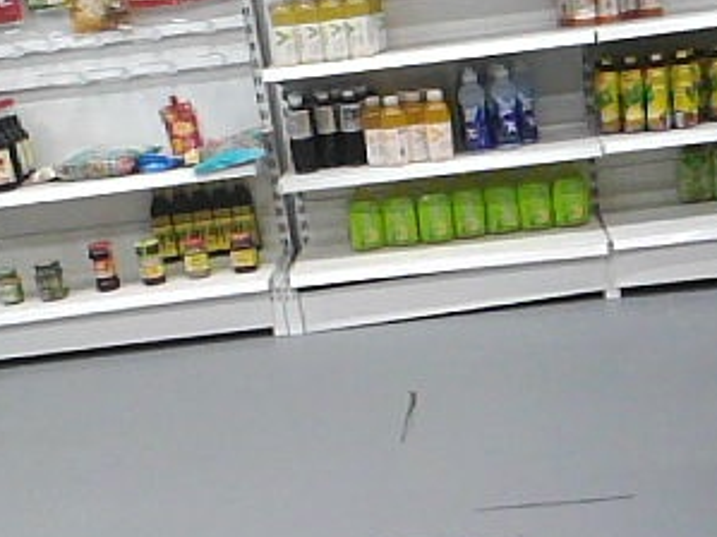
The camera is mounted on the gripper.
- depth excess of point <262, 116> over point <25, 411>: 0.5 m.
- nearer of point <447, 502> and point <478, 413>: Point <447, 502>.
- point <300, 399> distance from viewpoint: 2.8 m.
- point <125, 466>-point <617, 276> closer to camera: Point <125, 466>.
- spatial distance point <617, 276> to point <262, 116>: 1.1 m.
- true distance point <300, 399> to point <478, 413>: 0.5 m.
